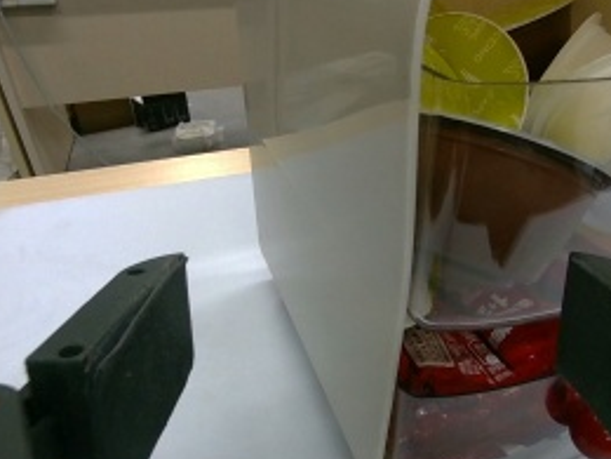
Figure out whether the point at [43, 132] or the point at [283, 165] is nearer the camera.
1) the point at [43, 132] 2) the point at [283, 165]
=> 2
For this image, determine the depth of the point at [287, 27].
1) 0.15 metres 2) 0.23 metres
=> 1
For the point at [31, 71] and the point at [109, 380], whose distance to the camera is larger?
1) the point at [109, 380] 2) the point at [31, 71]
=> 2
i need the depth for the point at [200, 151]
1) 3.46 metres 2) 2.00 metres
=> 2
